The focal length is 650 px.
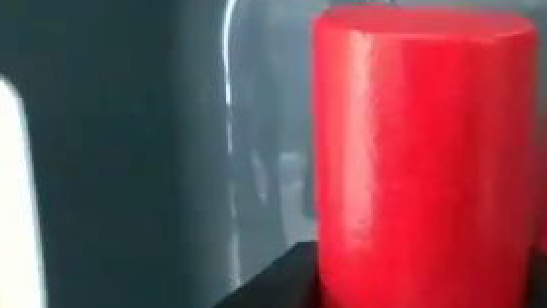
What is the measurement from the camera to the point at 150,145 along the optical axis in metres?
0.144

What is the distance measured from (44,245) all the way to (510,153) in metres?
0.082

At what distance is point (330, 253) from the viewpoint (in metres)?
0.087

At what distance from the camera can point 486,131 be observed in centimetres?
7.5

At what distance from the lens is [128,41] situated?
0.134 metres

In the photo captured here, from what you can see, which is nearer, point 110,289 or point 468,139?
point 468,139

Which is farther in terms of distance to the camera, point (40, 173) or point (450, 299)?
point (40, 173)

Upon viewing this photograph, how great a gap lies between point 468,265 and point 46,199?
7.5 cm

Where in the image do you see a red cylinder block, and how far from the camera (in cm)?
[424, 235], 7.8 cm

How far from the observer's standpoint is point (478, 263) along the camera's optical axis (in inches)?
3.10

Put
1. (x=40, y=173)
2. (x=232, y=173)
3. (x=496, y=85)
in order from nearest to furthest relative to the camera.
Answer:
(x=496, y=85) → (x=40, y=173) → (x=232, y=173)

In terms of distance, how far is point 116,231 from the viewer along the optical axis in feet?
0.443

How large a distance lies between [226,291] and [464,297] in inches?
3.69

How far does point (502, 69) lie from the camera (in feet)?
0.244

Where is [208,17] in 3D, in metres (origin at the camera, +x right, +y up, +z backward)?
(-0.015, 0.032, -0.155)

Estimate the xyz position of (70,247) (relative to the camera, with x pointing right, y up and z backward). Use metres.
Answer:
(-0.037, -0.017, -0.124)

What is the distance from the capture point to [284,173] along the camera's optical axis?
159 mm

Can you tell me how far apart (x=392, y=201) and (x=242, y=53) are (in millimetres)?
87
